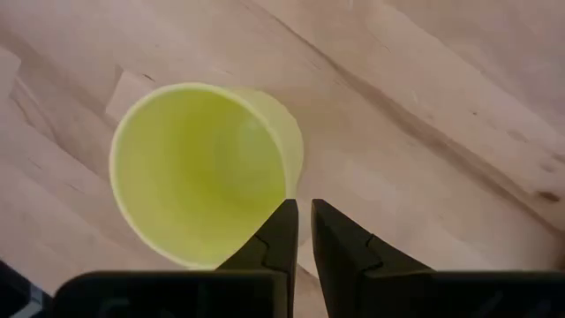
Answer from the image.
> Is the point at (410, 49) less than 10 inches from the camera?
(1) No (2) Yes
2
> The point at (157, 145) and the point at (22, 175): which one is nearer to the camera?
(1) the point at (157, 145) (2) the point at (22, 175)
1
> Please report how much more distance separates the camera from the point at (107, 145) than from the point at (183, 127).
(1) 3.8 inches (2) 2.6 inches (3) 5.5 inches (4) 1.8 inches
2
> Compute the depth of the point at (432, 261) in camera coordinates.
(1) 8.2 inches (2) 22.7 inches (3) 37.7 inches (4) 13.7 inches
1
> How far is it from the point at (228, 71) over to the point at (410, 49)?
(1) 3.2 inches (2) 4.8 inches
2
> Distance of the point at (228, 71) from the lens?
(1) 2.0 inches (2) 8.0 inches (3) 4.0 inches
2
